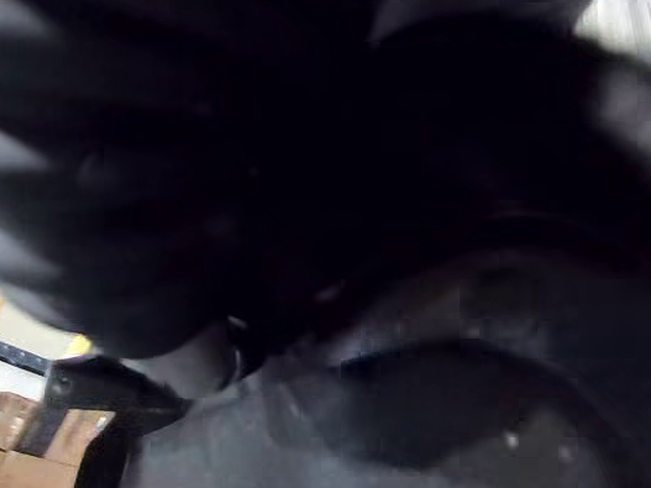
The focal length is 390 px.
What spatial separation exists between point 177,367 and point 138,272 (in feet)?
0.165

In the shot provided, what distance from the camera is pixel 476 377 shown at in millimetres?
97

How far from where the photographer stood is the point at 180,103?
0.063 meters

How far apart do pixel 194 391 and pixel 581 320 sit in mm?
105

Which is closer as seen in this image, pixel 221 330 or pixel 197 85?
pixel 197 85

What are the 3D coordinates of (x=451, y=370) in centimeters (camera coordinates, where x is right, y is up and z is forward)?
(3.3, -3.4, 10.2)

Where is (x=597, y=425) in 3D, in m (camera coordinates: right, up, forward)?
(0.054, -0.037, 0.076)

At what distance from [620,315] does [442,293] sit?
0.042m

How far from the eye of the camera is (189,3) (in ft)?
0.211

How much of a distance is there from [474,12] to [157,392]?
0.455 feet

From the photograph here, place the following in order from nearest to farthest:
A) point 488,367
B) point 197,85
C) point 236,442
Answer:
point 197,85 < point 488,367 < point 236,442

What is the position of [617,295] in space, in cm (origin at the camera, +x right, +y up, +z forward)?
(6.4, -1.2, 8.6)

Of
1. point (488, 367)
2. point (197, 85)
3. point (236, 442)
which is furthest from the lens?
point (236, 442)

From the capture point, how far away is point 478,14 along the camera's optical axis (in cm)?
11.6

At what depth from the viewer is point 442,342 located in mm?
107

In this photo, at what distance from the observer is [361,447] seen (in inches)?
4.32

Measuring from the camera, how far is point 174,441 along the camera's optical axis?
152 millimetres

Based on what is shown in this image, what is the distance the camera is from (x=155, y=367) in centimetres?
10.2

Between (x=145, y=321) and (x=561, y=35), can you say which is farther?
(x=561, y=35)

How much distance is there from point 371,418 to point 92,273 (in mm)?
86

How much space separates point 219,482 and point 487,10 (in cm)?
17.1

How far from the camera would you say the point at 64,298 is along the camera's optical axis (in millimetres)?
63

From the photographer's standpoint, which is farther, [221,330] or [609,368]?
[221,330]
